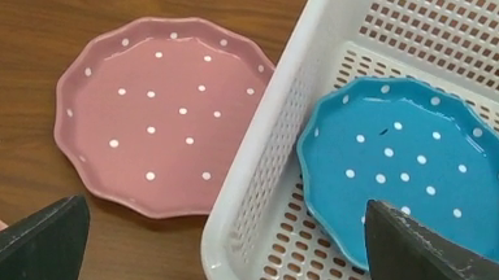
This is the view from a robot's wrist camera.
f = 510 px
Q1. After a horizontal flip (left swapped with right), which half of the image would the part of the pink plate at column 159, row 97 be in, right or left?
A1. right

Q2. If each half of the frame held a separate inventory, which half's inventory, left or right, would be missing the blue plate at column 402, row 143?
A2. left

